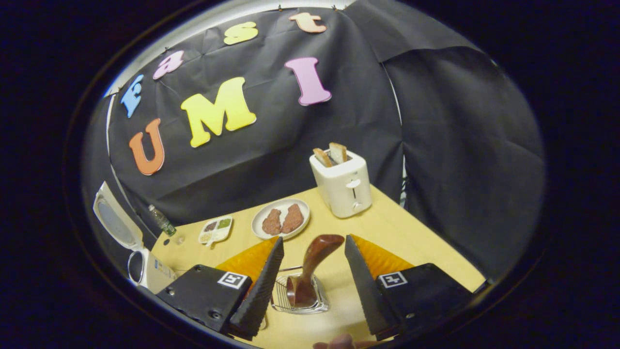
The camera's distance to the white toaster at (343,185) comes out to 369mm.
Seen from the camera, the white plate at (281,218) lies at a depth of 492mm.
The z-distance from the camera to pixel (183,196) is 611mm.
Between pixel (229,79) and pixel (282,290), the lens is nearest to pixel (282,290).
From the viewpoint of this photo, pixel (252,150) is 668mm away.
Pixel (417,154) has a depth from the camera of 714mm.
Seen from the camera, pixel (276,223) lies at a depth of 461mm.
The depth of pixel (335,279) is 244mm.
